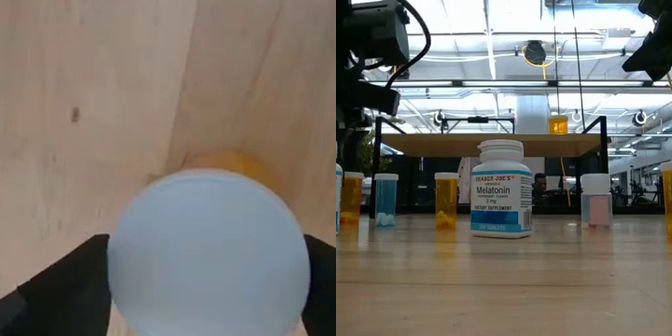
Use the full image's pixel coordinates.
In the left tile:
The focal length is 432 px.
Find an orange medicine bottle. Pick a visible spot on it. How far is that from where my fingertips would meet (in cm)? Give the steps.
Where the fingertips would meet: at (201, 259), depth ~ 11.0 cm
Orange medicine bottle: at (208, 264), depth ~ 9.1 cm
Forward = object depth - fingertip depth = 9.1 - 11.0 = -1.9 cm
Right of the fingertips ~ 0.0 cm
Down from the fingertips ~ -0.2 cm
Total distance = sqrt(forward**2 + right**2 + down**2) = sqrt((-1.9)**2 + 0.0**2 + (-0.2)**2) = 1.9 cm
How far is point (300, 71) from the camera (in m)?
0.141
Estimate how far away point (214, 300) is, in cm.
9.2
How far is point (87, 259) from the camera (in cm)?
9.1
